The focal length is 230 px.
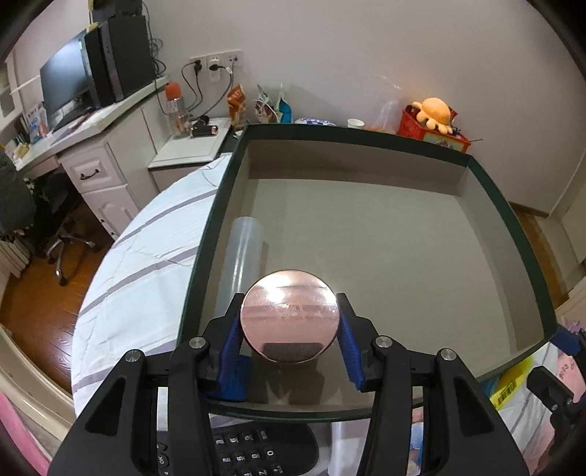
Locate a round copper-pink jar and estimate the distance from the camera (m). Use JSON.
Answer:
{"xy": [289, 322], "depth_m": 0.094}

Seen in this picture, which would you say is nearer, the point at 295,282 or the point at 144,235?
the point at 295,282

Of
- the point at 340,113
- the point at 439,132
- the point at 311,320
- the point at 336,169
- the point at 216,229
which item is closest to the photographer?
the point at 311,320

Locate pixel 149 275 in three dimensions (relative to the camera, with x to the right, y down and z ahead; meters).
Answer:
(-0.116, 0.029, 0.163)

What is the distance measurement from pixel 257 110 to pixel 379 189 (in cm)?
85.2

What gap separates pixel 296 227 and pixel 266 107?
2.709ft

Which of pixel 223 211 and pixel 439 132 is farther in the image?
pixel 439 132

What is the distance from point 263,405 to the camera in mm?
109

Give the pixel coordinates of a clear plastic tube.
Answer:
(241, 256)

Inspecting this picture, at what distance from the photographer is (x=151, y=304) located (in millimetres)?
148

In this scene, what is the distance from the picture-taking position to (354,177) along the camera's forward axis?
0.235 meters

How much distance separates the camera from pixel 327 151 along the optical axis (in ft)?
0.724

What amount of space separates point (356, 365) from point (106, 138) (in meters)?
0.816

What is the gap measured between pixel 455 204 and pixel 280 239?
0.222m

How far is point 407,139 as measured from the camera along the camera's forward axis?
20.3 centimetres

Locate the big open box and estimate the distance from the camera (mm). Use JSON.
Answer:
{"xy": [366, 234], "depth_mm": 191}

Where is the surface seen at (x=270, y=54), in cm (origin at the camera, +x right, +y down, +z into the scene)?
(-7.2, -79.6, 72.3)

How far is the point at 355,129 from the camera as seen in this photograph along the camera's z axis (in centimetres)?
20.4

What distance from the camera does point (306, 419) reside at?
2.73 inches

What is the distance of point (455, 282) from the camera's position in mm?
160
